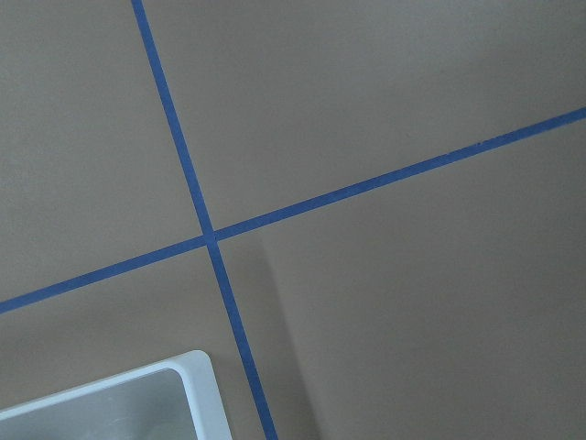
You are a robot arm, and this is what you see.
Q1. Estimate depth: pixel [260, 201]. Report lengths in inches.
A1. about 15.6 in

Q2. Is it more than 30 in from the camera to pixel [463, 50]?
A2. no

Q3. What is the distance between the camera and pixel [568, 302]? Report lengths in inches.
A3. about 15.0 in

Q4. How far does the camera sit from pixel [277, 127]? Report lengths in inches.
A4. about 15.8 in

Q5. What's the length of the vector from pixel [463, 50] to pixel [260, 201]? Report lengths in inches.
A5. about 9.5 in

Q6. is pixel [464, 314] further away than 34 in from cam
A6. no

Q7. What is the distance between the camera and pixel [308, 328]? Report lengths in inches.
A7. about 15.0 in

